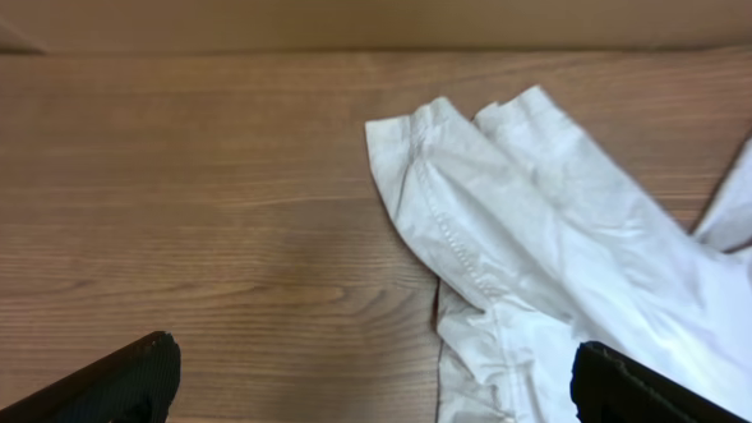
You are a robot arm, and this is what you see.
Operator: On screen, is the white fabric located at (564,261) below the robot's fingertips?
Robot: No.
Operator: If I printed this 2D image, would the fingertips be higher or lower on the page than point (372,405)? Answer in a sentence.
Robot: In the 2D image, the fingertips appear higher than point (372,405).
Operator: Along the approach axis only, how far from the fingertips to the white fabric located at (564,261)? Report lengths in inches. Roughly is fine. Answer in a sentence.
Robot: The remaining forward travel before the fingers are even with the white fabric located at (564,261) is 10 in.
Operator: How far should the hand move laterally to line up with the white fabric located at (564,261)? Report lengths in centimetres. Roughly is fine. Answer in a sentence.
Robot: The left-right offset of the white fabric located at (564,261) with respect to the end effector is 17 cm right.
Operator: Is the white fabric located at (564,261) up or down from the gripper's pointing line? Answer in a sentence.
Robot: For pointing at the white fabric located at (564,261), the required vertical shift in the gripper's frame is down.
